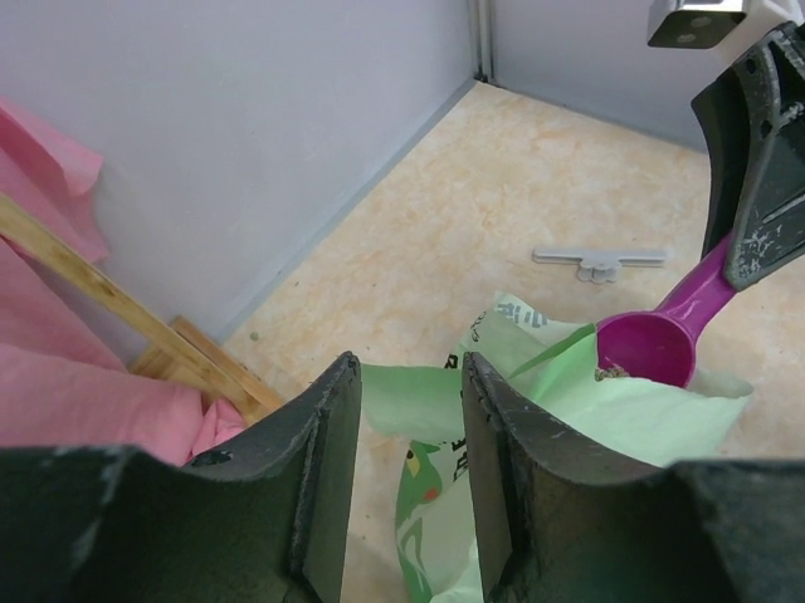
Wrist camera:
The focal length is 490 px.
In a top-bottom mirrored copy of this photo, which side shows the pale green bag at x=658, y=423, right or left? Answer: right
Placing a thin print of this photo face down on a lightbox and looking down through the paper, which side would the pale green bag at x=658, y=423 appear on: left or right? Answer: left
